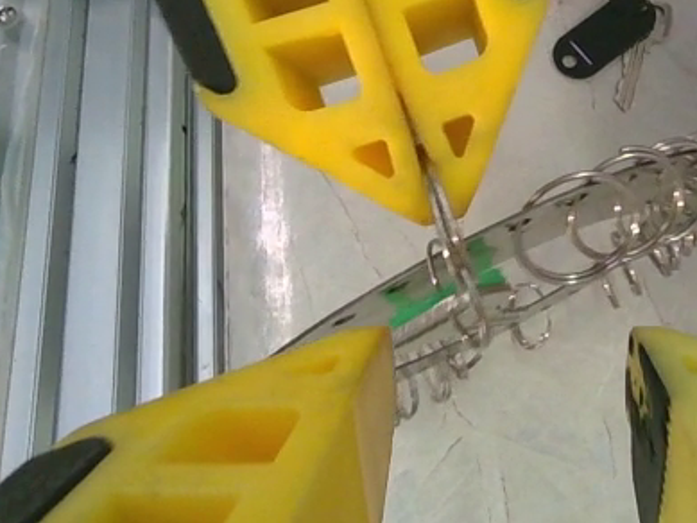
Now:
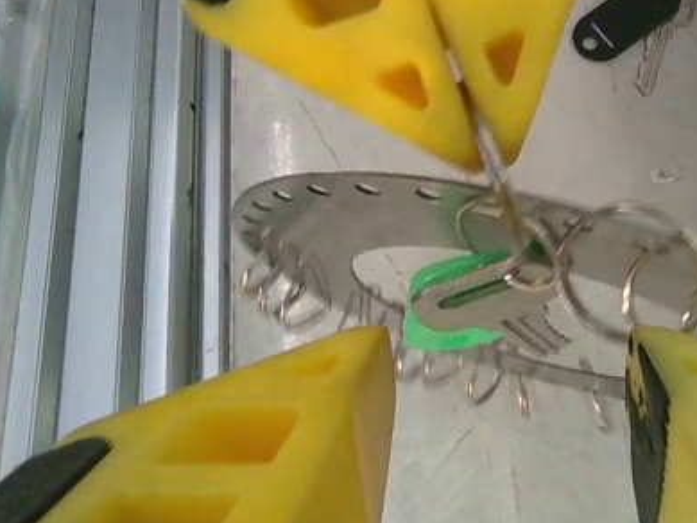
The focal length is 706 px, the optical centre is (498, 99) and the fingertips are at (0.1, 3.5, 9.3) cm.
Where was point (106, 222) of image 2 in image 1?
[101, 243]
